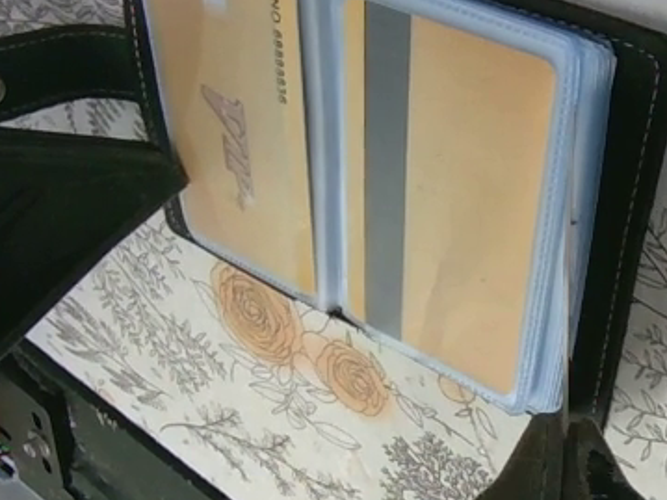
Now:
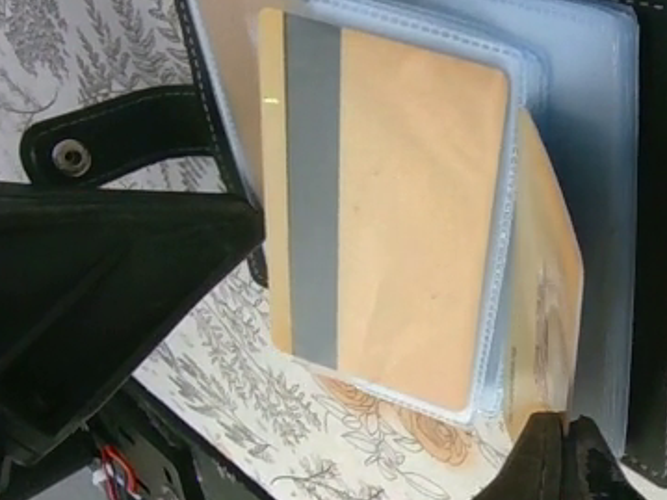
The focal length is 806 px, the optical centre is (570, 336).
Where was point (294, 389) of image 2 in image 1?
[199, 337]
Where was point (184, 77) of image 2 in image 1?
[108, 18]
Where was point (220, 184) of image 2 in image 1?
[138, 131]
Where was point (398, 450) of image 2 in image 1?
[310, 400]
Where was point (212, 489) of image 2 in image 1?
[87, 435]
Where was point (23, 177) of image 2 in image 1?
out of view
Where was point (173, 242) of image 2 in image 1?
[97, 187]
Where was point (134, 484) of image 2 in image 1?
out of view
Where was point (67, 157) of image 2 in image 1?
out of view
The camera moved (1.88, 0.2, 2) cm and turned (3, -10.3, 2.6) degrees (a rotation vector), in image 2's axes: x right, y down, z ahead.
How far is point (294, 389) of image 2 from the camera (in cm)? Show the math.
Same point in image 1: (199, 337)
Lens distortion: small
Without the rotation = (199, 337) rotated by (-3, 10.3, -2.6) degrees = (364, 391)
Parallax in x = 364 - 294 = 70 px
Pixels from centre = 364 - 570 = -206 px
Depth = (focal length * move right - pixels from centre * move ahead) / parallax = (806 * 1.88 - (-206) * 2) / 70 = (1515.28 - (-412)) / 70 = 1927.28 / 70 = 27.5 cm
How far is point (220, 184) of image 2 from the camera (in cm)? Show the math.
Same point in image 1: (138, 131)
Lens distortion: small
Without the rotation = (138, 131) rotated by (-3, 10.3, -2.6) degrees = (306, 204)
Parallax in x = 306 - 220 = 86 px
Pixels from centre = 306 - 570 = -264 px
Depth = (focal length * move right - pixels from centre * move ahead) / parallax = (806 * 1.88 - (-264) * 2) / 86 = (1515.28 - (-528)) / 86 = 2043.28 / 86 = 23.8 cm
